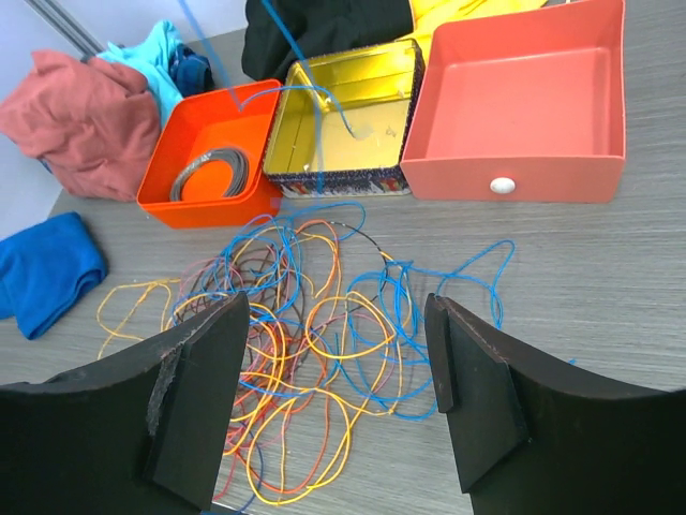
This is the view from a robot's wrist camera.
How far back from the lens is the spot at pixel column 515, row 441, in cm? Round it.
8 centimeters.
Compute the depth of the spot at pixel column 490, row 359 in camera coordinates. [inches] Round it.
4 inches.
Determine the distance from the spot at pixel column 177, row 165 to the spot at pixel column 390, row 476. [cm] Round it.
49 centimeters.
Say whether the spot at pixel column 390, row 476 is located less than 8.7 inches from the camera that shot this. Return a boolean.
False
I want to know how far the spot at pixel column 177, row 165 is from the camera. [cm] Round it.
61 centimeters.
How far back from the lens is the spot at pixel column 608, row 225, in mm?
367 millimeters.
